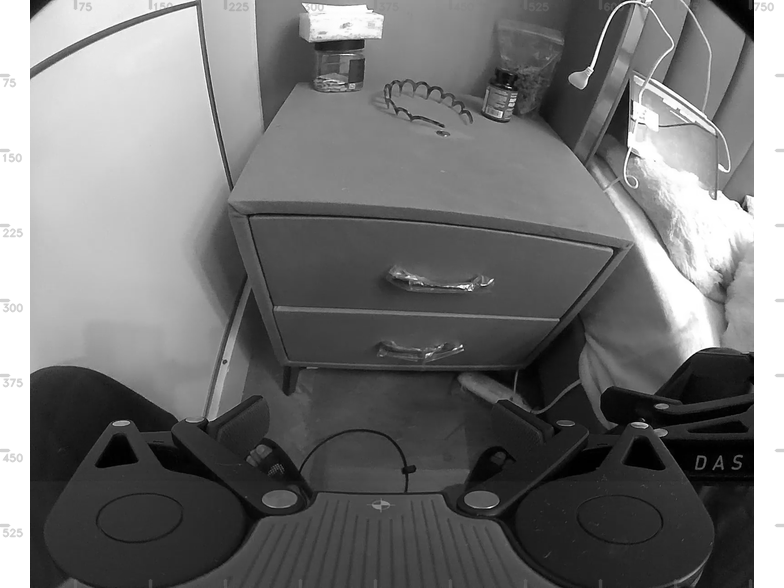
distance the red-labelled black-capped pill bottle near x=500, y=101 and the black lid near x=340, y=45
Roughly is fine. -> It's about 332mm.
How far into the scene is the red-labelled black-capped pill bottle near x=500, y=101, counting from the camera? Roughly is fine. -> The depth is 511mm.
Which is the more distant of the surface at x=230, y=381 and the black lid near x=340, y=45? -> It's the surface at x=230, y=381.
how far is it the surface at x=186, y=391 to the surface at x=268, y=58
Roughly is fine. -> approx 729mm
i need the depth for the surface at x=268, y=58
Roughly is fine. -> 558mm.
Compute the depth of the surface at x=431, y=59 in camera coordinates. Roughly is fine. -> Looks like 576mm.
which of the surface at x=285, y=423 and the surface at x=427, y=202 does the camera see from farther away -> That's the surface at x=285, y=423.
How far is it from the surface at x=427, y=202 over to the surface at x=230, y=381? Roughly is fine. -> Looks like 541mm.
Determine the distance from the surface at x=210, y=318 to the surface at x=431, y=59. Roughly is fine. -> roughly 722mm
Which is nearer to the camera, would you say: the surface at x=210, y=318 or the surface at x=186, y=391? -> The surface at x=186, y=391.
